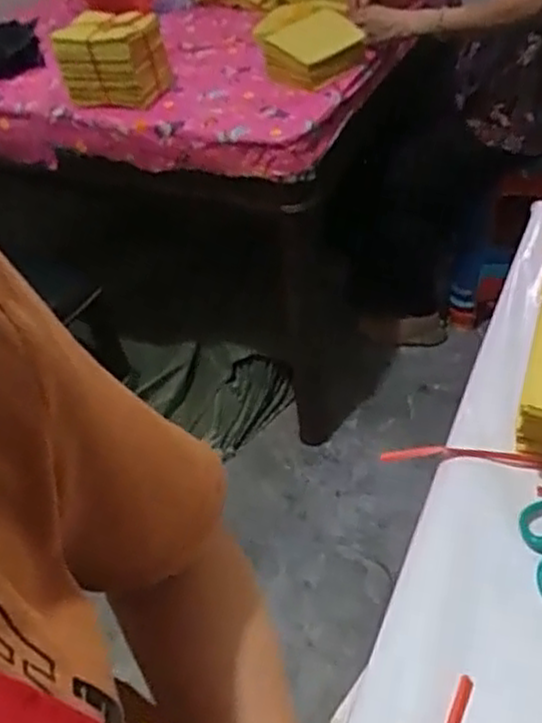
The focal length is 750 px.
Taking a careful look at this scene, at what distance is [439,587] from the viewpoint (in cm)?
52.1

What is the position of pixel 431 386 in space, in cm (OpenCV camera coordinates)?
(41.2, 6.3, 191.6)

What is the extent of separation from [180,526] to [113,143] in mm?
1214

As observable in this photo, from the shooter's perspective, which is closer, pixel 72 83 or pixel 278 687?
pixel 278 687

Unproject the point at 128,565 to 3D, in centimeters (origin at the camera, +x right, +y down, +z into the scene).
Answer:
(-6.2, 8.8, 33.8)

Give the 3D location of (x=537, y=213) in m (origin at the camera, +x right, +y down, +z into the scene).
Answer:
(0.311, -0.173, 0.850)

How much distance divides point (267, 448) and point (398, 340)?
1.601ft

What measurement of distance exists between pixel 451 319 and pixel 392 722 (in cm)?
166.3

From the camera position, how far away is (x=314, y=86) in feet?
4.536

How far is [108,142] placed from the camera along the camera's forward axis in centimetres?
142.6

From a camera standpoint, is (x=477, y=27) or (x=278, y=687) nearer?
(x=278, y=687)

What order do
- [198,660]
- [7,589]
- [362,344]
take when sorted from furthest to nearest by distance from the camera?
[362,344] > [198,660] > [7,589]

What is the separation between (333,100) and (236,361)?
74.4 cm

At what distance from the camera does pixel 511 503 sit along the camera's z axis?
1.851 feet

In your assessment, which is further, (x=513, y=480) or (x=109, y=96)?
(x=109, y=96)

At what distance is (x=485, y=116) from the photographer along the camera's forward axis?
1.518 m

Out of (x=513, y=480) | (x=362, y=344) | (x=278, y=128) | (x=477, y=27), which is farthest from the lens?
(x=362, y=344)

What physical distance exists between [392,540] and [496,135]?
89.9 cm

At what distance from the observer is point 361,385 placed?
2005 millimetres

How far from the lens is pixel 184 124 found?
1.299 m

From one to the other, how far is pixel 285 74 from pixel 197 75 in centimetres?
23.0

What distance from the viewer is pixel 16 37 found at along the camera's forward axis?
1674mm

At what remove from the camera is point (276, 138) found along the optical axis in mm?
1278
